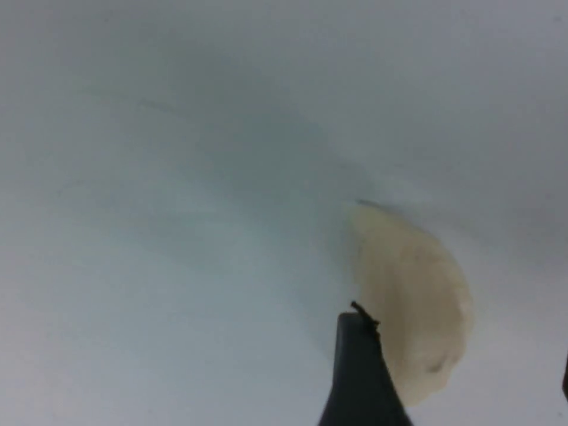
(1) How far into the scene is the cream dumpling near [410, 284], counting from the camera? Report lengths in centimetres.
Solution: 15.6 centimetres
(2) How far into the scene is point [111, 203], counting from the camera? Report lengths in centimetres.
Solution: 15.8 centimetres
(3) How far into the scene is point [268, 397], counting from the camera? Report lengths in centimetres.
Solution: 15.9 centimetres
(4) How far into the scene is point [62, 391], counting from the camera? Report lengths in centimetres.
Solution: 15.9 centimetres
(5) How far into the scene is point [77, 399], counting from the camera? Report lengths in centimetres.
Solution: 15.9 centimetres
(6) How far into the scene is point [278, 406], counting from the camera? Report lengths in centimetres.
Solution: 15.9 centimetres
